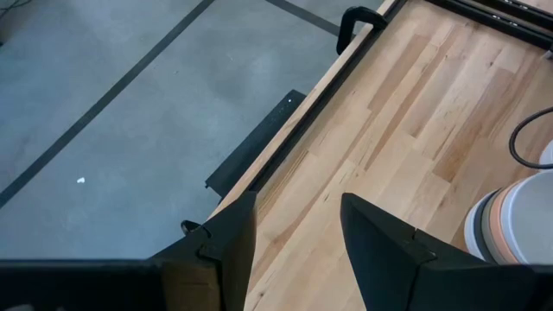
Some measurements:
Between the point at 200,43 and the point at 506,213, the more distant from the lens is the point at 200,43.
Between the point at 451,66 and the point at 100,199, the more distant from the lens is the point at 100,199.
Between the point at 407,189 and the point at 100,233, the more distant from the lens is the point at 100,233.
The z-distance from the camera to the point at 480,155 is 0.52 m.
